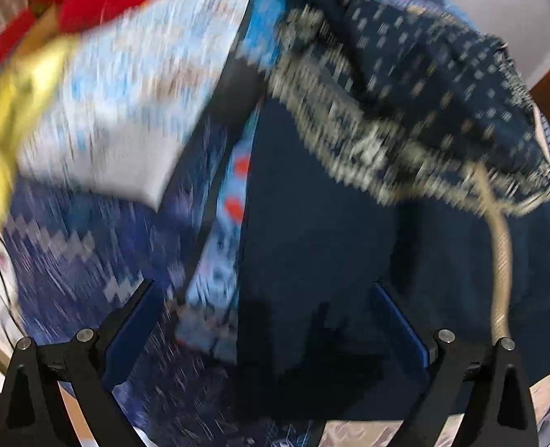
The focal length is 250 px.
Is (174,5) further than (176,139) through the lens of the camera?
Yes

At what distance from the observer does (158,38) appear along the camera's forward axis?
14.0 cm

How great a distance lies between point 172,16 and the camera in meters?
0.150

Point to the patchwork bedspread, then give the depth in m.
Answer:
[101,111], 0.106 m

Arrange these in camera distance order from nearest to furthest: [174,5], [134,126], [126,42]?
[134,126]
[126,42]
[174,5]

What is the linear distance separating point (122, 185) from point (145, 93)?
55 mm

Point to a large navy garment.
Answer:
[319, 234]

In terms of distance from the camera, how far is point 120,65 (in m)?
0.122

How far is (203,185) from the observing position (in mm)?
143

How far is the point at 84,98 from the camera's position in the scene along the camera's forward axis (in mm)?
103

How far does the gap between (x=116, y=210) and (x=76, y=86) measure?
0.285 ft

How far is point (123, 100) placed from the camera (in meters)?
0.112

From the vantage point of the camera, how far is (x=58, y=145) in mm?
95

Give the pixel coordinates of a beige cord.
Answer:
(502, 259)

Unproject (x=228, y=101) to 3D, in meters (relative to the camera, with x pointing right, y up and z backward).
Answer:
(-0.028, 0.075, -0.141)

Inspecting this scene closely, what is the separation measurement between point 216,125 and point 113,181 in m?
0.068

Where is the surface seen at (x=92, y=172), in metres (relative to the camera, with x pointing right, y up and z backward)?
(-0.098, 0.026, -0.107)

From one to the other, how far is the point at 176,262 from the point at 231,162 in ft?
0.232

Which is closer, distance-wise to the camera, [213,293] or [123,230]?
[123,230]

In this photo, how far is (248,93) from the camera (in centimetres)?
15.2
